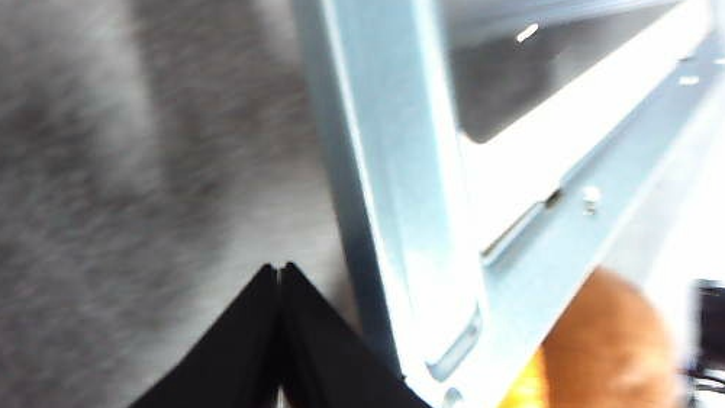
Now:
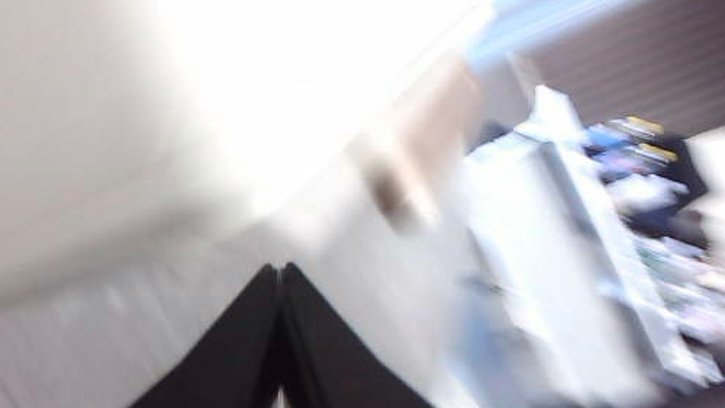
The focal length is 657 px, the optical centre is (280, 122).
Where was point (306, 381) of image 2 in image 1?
on the gripper
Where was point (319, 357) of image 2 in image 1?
on the gripper
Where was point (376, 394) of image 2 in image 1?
on the gripper
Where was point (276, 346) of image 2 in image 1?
on the gripper
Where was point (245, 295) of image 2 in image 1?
on the gripper
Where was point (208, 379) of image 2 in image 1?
on the gripper
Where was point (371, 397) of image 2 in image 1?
on the gripper
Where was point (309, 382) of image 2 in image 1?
on the gripper
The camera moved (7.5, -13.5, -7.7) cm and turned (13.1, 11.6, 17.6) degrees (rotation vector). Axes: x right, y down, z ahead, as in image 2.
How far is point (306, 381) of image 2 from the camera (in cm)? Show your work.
Match in image 1: it moves with the camera, so can't triangulate
Estimated depth ≈ 8.2 cm
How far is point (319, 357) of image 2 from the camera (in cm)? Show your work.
Match in image 1: it moves with the camera, so can't triangulate
Estimated depth ≈ 8.5 cm
